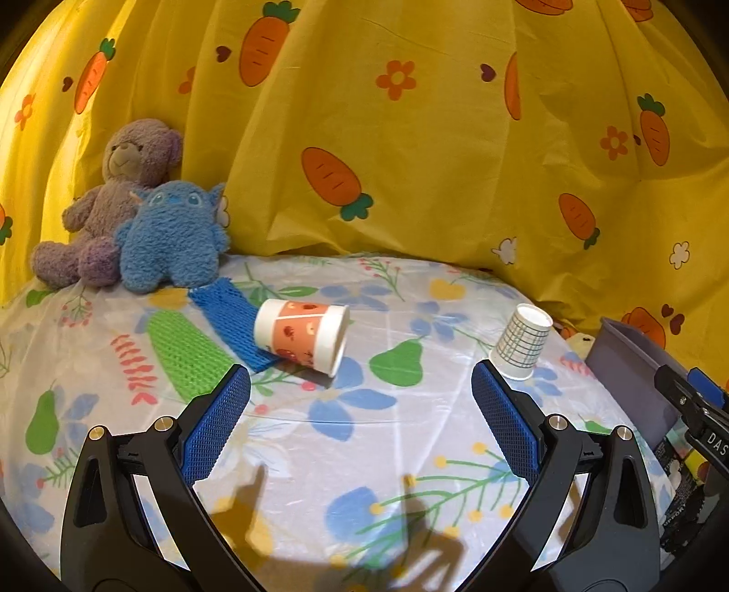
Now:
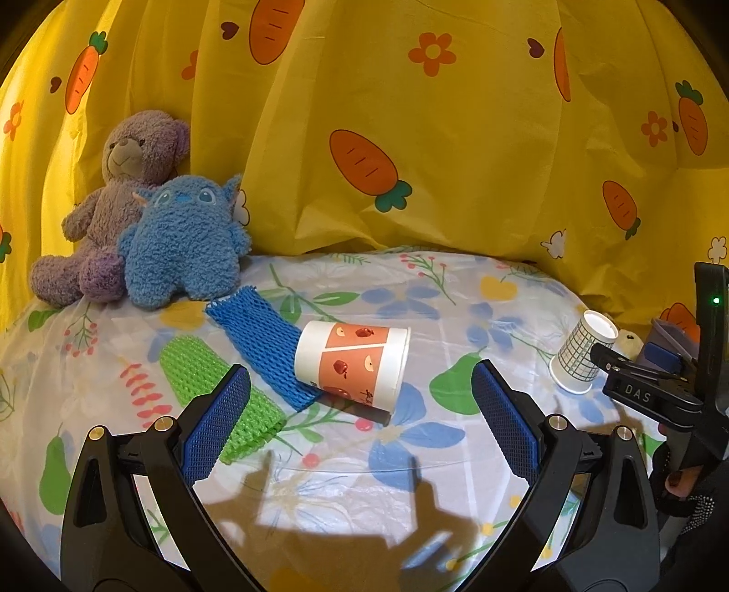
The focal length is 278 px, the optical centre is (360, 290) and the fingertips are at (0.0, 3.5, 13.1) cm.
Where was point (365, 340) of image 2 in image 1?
[309, 311]
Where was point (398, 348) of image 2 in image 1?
[335, 318]
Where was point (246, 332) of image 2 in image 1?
[220, 312]
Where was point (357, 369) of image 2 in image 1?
[301, 333]
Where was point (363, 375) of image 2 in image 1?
[306, 338]
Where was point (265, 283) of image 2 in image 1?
[240, 277]
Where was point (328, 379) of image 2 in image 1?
[279, 342]
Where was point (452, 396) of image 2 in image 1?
[389, 371]
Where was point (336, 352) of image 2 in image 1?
[286, 320]
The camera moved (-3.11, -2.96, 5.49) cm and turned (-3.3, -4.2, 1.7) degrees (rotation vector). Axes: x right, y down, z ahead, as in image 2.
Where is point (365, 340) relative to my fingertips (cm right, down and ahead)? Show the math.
Match in image 1: (309, 311)
Lens distortion: small
Without the rotation = (309, 311) rotated by (3.3, 4.2, -1.7) degrees = (330, 296)
Shift in y = 296 − 340 = -44 px
Pixels from centre = 296 − 290 = 6 px
Depth = (focal length × move down − pixels from centre × move ahead) ÷ shift = (278 × (-2.96) − 6 × 5.49) ÷ (-44) = (-822.88 − 32.94) ÷ (-44) = -855.82 ÷ (-44) = 19.5 cm
Right of the camera = (x − centre x) × depth ÷ focal length = (365 − 360) × 19.5 ÷ 278 = 0.4 cm
Down from the camera = (y − centre y) × depth ÷ focal length = (340 − 290) × 19.5 ÷ 278 = 3.5 cm
From the fingertips = (right, down, depth) − fingertips = (0.4, 3.5, 19.5) − (0.0, 3.5, 13.1) = (0.4, 0.0, 6.4) cm
Is that point where the fingertips would close? no
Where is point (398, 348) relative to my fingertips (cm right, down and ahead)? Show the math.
Match in image 1: (335, 318)
Lens distortion: small
Without the rotation = (335, 318) rotated by (3.3, 4.2, -1.7) degrees = (356, 302)
Shift in y = 302 − 348 = -46 px
Pixels from centre = 302 − 290 = 12 px
Depth = (focal length × move down − pixels from centre × move ahead) ÷ shift = (278 × (-2.96) − 12 × 5.49) ÷ (-46) = (-822.88 − 65.88) ÷ (-46) = -888.76 ÷ (-46) = 19.3 cm
Right of the camera = (x − centre x) × depth ÷ focal length = (398 − 360) × 19.3 ÷ 278 = 2.6 cm
Down from the camera = (y − centre y) × depth ÷ focal length = (348 − 290) × 19.3 ÷ 278 = 4.0 cm
From the fingertips = (right, down, depth) − fingertips = (2.6, 4.0, 19.3) − (0.0, 3.5, 13.1) = (2.6, 0.5, 6.2) cm
Is that point where the fingertips would close? no
